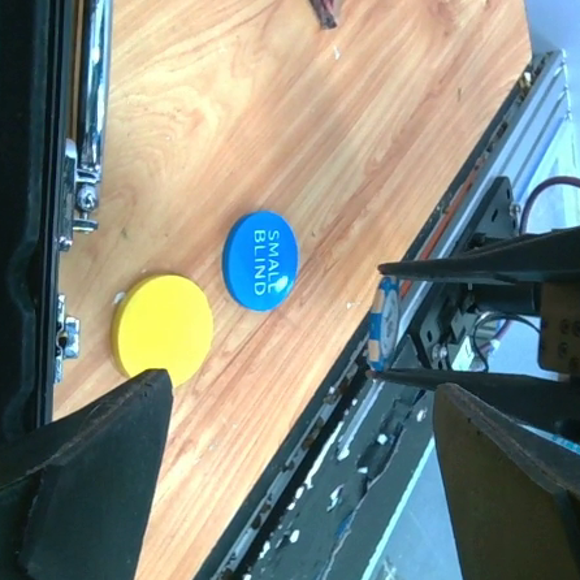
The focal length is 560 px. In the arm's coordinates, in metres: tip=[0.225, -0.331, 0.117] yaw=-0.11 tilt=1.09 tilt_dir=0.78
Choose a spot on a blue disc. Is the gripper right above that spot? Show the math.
Blue disc: pixel (259, 250)
Where the gripper would land: (87, 337)
Error right in the image: about 0.089 m
Error up in the image: about 0.035 m
Image right, in the arm's axes = (cos(yaw), sin(yaw)) = (cos(-0.11), sin(-0.11)) = (0.994, -0.110)
Image up, in the arm's axes = (-sin(yaw), cos(yaw)) = (0.110, 0.994)
Move = error right * image right + error up * image up = 0.089 * (0.994, -0.110) + 0.035 * (0.110, 0.994) = (0.092, 0.025) m
New position = tip + move = (0.225, -0.331) + (0.092, 0.025) = (0.317, -0.306) m
Distance to move = sqrt(0.092^2 + 0.025^2) = 0.095 m
Lined up (within 0.02 m)? 0.095 >= 0.02, so no
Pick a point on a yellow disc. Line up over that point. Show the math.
Yellow disc: pixel (164, 312)
Where the gripper would land: (87, 337)
Error right in the image: about 0.032 m
Error up in the image: about 0.008 m
Image right, in the arm's axes = (cos(yaw), sin(yaw)) = (cos(-0.11), sin(-0.11)) = (0.994, -0.110)
Image up, in the arm's axes = (-sin(yaw), cos(yaw)) = (0.110, 0.994)
Move = error right * image right + error up * image up = 0.032 * (0.994, -0.110) + 0.008 * (0.110, 0.994) = (0.033, 0.004) m
New position = tip + move = (0.225, -0.331) + (0.033, 0.004) = (0.258, -0.327) m
Distance to move = sqrt(0.033^2 + 0.004^2) = 0.033 m
Already lined up (within 0.02 m)? 0.033 >= 0.02, so no
